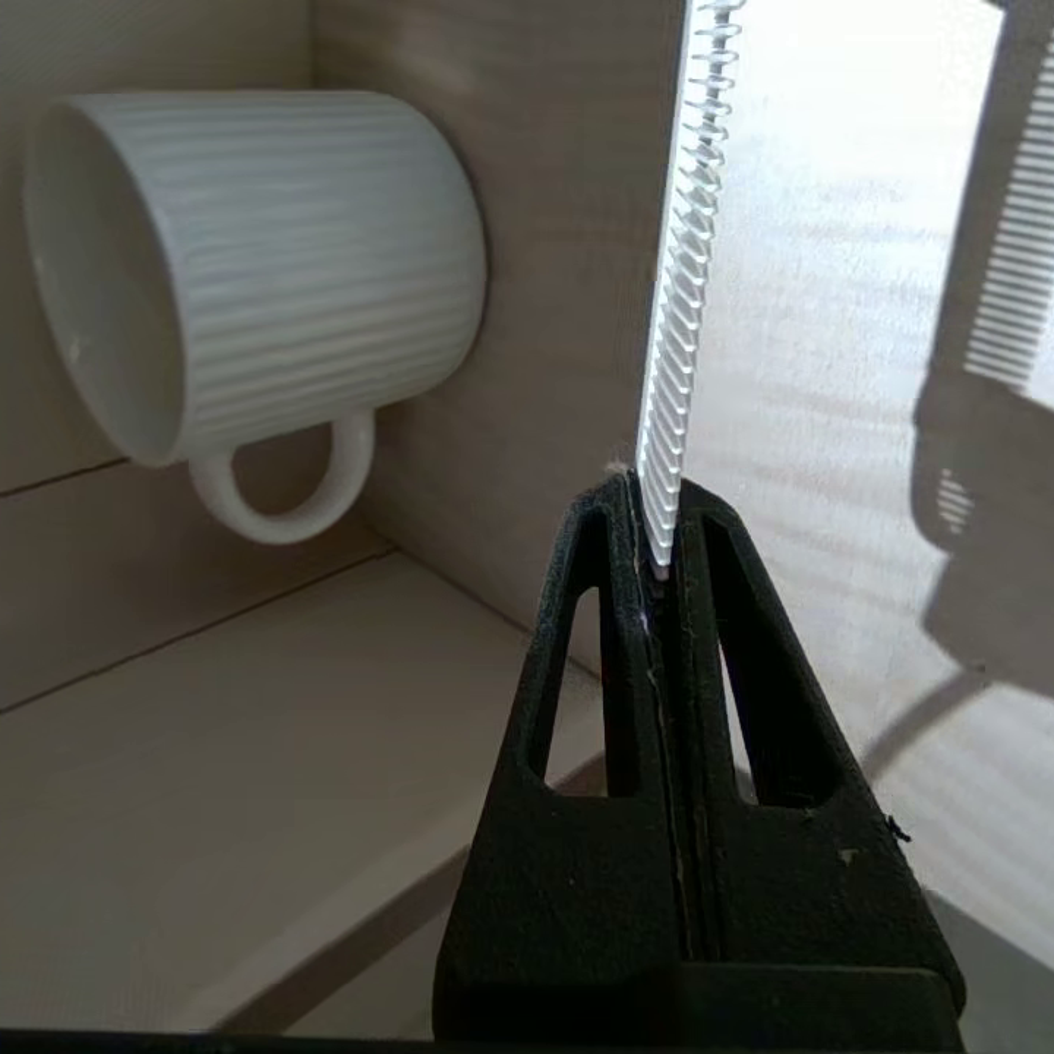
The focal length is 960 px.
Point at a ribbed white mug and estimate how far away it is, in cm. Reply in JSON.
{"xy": [255, 277], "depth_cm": 22.6}
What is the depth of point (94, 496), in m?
0.30
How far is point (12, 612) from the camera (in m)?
0.28
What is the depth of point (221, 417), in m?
0.24
